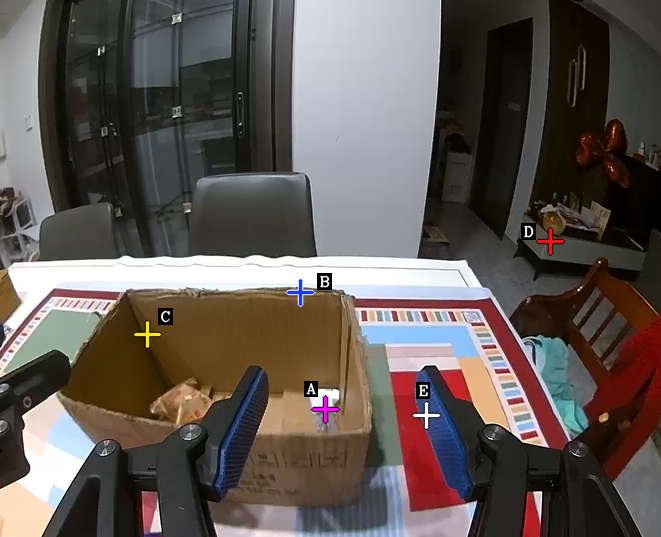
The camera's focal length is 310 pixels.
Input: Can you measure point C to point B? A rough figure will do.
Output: 18 cm.
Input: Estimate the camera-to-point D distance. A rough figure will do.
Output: 175 cm.
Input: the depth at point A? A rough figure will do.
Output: 30 cm.
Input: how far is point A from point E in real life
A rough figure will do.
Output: 23 cm.
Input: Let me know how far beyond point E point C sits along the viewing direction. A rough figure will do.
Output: 20 cm.
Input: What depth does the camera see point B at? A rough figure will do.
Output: 28 cm.
